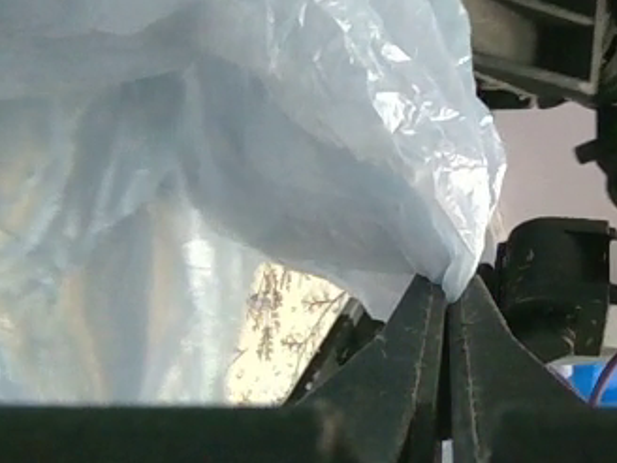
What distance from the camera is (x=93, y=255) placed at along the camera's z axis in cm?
20.2

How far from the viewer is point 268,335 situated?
1.389ft

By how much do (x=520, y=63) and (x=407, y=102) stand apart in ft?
0.383

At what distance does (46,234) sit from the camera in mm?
201

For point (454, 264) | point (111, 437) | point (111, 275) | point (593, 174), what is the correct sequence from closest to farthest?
point (111, 437) < point (454, 264) < point (111, 275) < point (593, 174)

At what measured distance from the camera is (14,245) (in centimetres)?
20.2

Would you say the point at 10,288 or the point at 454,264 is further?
the point at 10,288

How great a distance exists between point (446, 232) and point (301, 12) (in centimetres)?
4.4

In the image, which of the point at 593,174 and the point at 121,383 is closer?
the point at 121,383

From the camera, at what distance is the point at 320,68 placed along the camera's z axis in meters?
0.137

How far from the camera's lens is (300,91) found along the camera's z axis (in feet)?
0.455

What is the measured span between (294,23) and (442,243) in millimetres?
45

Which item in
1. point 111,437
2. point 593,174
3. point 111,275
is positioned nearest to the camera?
point 111,437

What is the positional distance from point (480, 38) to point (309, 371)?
267mm

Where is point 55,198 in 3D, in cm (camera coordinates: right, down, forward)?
(-5.6, -0.8, 19.8)

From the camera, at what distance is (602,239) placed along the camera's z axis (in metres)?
0.491

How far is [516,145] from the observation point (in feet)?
2.671

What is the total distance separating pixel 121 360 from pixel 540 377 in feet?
0.452

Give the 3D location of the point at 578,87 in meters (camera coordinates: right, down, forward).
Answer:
(0.084, -0.045, 0.242)

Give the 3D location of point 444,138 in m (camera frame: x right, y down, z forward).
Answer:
(0.023, -0.016, 0.134)

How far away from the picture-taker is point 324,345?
1.559ft

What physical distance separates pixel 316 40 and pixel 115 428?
10.8 centimetres

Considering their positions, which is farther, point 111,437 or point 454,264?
point 454,264
